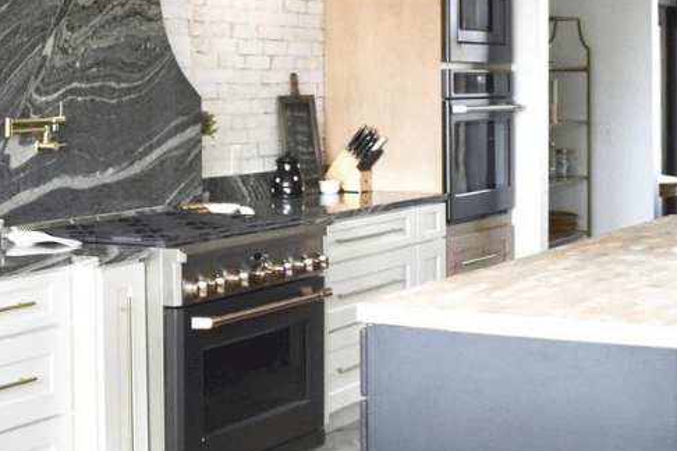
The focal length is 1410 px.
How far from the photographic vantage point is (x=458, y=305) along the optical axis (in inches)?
128

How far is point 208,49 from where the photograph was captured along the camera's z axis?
6097 millimetres

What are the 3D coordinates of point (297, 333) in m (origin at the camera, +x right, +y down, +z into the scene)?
(-0.15, 0.39, 5.18)

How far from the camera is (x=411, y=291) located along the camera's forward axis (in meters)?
3.47

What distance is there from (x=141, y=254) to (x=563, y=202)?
6015 millimetres

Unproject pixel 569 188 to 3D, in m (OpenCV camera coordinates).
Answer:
(1.64, -0.26, 10.06)

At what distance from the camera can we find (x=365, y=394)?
11.0 feet

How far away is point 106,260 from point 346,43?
290cm

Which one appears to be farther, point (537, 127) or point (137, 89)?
point (537, 127)

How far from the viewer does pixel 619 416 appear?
9.99 feet

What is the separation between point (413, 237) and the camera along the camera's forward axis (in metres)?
6.45

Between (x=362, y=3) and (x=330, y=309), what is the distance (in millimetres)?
1830

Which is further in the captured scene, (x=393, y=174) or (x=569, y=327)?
(x=393, y=174)

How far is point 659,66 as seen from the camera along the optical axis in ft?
34.8

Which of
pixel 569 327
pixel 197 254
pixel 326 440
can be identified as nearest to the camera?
pixel 569 327

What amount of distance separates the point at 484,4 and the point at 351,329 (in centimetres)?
203

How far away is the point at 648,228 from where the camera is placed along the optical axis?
5.15 meters

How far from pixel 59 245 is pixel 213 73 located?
1.78 meters

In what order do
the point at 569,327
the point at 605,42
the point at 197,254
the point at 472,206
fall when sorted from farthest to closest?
the point at 605,42 → the point at 472,206 → the point at 197,254 → the point at 569,327

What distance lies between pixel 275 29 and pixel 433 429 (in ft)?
11.9

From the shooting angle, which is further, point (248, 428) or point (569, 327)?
point (248, 428)

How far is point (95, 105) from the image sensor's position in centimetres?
512

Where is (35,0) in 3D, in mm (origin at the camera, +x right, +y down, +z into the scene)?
(-1043, -774, 4838)
